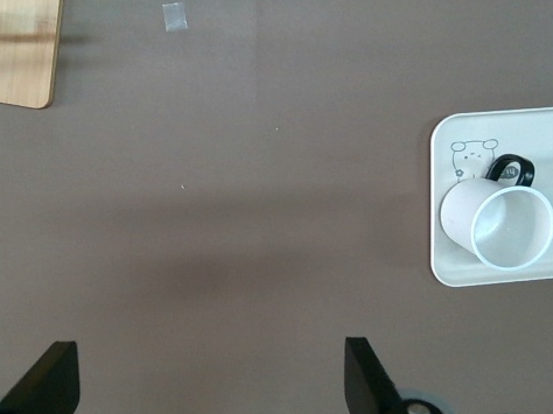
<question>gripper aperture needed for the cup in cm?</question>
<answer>Around 9.7 cm.</answer>
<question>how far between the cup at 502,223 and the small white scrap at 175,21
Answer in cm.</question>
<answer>Around 46.4 cm.</answer>
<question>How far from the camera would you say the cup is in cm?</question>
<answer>Around 55.9 cm.</answer>
